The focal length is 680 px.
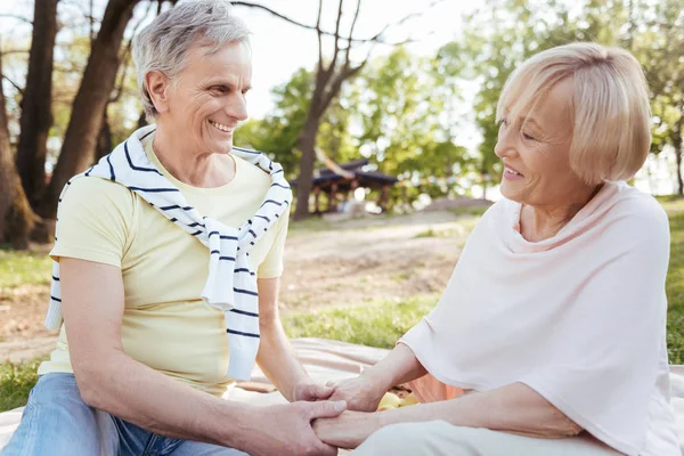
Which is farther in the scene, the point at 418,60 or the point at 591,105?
the point at 418,60

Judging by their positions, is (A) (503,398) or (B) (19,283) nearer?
(A) (503,398)

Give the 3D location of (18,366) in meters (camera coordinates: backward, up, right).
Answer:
(-4.25, -0.87, -2.02)

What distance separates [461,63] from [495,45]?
852cm

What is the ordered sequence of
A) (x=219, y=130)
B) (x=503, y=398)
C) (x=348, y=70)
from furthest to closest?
1. (x=348, y=70)
2. (x=219, y=130)
3. (x=503, y=398)

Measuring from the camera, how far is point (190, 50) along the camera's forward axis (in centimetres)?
218

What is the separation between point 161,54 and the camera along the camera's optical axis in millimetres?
2193

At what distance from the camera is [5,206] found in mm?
10641

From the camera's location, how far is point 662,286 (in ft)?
6.01

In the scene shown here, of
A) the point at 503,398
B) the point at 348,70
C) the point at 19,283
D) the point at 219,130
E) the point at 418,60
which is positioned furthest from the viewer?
the point at 418,60

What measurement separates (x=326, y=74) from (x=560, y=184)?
1666 cm

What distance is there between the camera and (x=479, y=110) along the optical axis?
36156 millimetres

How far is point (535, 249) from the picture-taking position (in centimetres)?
210

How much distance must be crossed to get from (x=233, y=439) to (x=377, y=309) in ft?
13.7

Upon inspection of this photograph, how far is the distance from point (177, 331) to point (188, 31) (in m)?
0.95

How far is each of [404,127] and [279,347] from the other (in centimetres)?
4066

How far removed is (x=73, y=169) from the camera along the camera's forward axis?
10.9 meters

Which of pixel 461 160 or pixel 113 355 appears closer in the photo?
pixel 113 355

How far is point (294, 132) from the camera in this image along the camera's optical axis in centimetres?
4166

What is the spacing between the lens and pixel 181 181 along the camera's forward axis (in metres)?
2.33

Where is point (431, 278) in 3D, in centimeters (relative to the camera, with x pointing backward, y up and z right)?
(-930, -69, 122)

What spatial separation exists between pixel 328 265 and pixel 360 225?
691 cm

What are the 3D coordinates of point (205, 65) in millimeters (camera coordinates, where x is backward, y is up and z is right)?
(-2199, 525, -440)
